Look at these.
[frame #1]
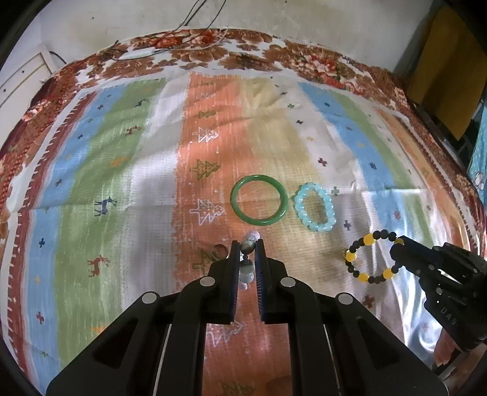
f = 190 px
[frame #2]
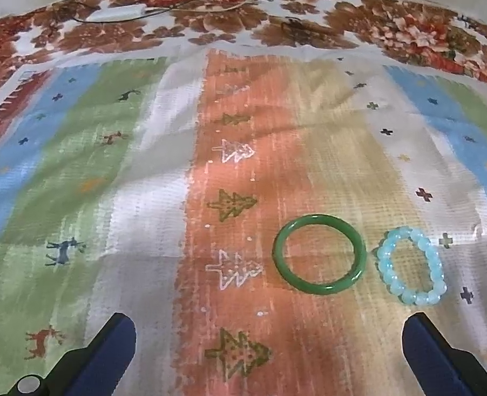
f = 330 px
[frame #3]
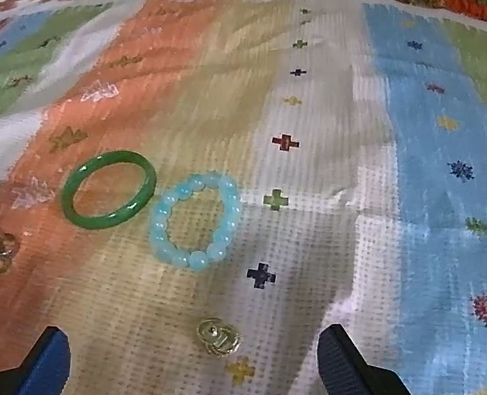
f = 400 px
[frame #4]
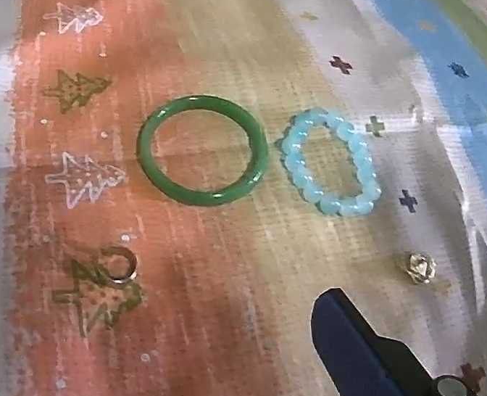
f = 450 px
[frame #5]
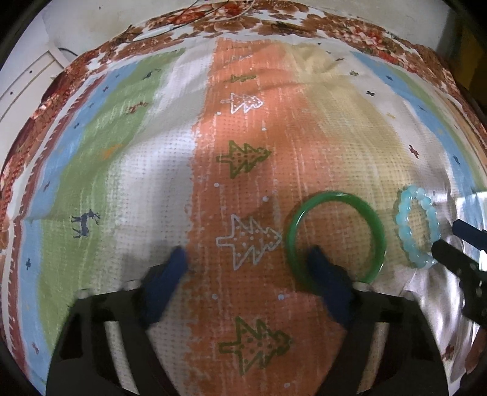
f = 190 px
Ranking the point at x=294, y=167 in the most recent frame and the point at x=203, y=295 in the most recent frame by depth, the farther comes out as the point at x=294, y=167 in the most recent frame.
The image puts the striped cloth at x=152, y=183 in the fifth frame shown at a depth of 134 mm.
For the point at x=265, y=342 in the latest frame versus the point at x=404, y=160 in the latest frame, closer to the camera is the point at x=265, y=342 in the latest frame.
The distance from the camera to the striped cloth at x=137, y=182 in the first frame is 225 mm.
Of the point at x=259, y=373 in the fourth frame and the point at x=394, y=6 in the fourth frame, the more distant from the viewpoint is the point at x=394, y=6 in the fourth frame.
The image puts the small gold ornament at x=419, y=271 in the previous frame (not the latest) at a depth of 245 mm.
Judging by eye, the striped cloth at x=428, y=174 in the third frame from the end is 274 mm from the camera.
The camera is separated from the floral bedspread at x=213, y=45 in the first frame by 518 mm.
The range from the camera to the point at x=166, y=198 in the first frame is 224 mm.
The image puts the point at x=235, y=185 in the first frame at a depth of 249 mm.
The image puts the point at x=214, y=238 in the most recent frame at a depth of 117 mm.
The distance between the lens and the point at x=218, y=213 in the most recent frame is 124 mm.
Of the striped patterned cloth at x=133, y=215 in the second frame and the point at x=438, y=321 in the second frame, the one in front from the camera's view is the point at x=438, y=321 in the second frame.
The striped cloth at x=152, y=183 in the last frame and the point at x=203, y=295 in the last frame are 92 mm apart.
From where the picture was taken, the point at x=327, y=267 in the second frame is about 248 mm away.
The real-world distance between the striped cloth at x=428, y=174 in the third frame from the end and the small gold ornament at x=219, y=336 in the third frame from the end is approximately 191 mm.
